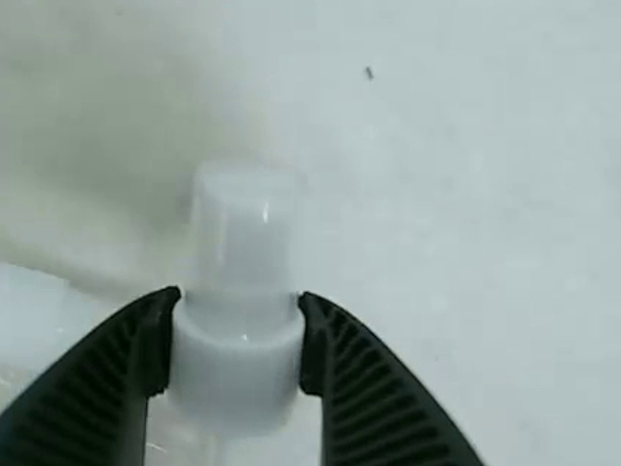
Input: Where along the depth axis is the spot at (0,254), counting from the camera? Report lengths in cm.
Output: 14.8 centimetres or so.
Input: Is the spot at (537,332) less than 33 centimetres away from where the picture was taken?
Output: Yes
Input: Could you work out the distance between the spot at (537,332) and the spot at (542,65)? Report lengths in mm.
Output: Around 61 millimetres, point to point.
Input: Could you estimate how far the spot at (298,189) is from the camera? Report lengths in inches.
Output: Estimated at 5.5 inches.
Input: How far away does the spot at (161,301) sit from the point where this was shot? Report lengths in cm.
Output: 13.0 centimetres.
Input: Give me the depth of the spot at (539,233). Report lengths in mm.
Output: That's 144 millimetres.
